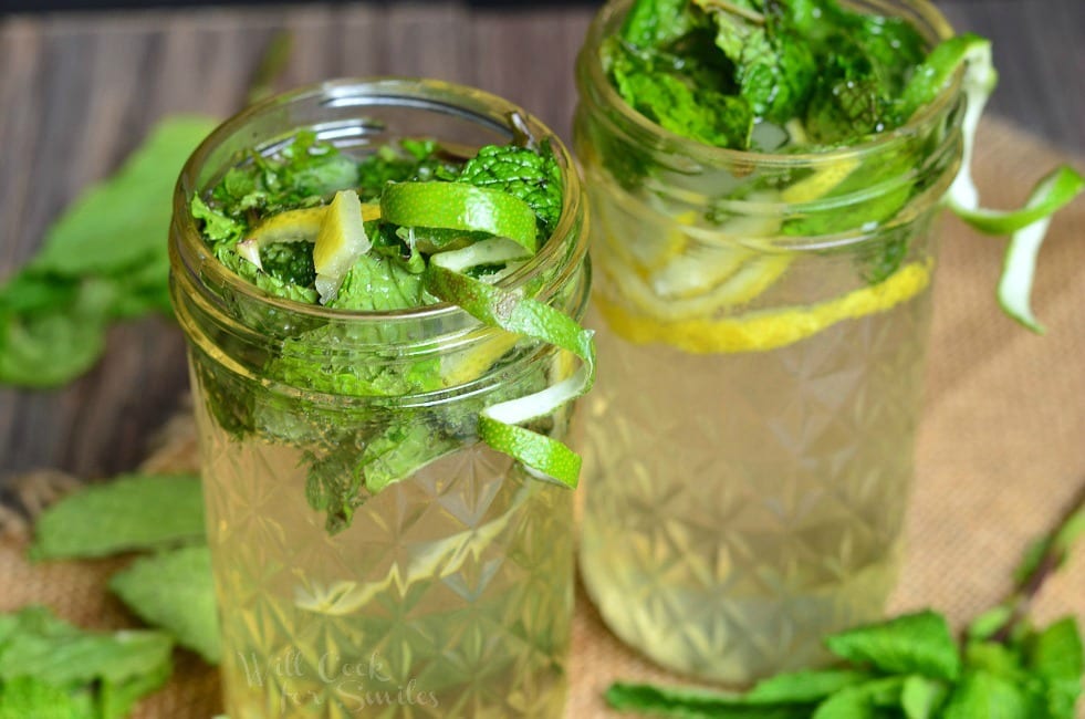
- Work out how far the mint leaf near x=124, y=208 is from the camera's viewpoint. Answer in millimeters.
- 591 millimeters
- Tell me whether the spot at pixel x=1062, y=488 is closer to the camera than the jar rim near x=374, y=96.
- no
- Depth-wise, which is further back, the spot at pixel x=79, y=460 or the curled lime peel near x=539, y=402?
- the spot at pixel x=79, y=460
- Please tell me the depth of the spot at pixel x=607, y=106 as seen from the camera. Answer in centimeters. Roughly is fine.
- 41 centimeters
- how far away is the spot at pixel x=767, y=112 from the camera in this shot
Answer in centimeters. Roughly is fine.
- 41 centimeters
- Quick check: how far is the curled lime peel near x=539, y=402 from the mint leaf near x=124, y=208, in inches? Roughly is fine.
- 9 inches
